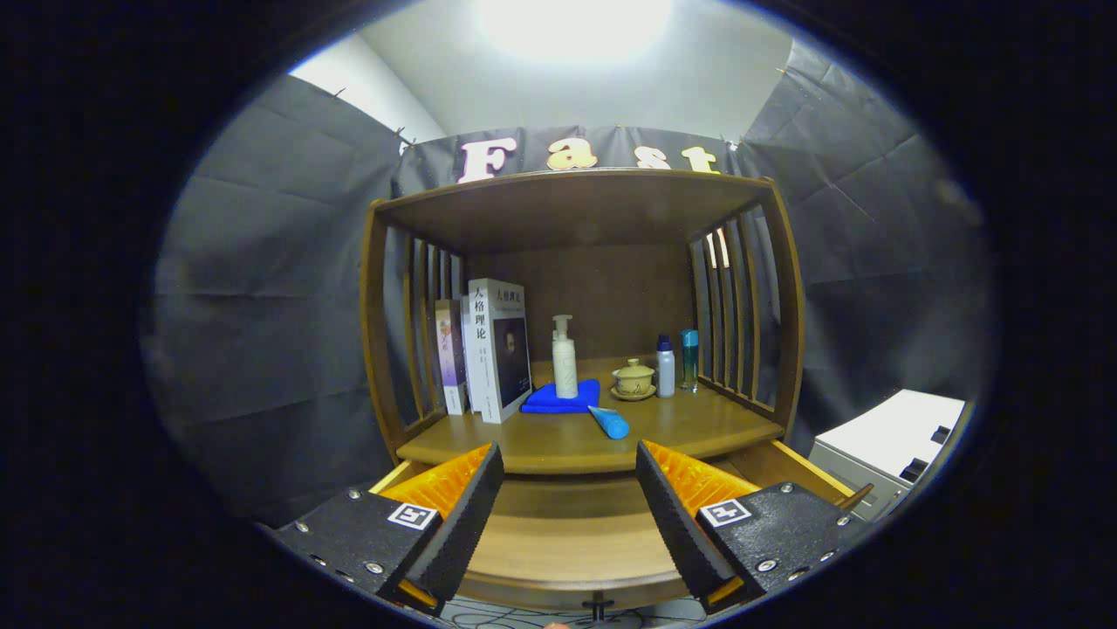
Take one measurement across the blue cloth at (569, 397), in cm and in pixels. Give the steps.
Actual span: about 14.2 cm
Edge pixels: (524, 403), (599, 394)
Span in pixels = sqrt((599 - 524)^2 + (403 - 394)^2) = 76 px
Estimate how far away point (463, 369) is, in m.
0.49
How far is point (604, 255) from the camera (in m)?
0.63
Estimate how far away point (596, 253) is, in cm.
63.0
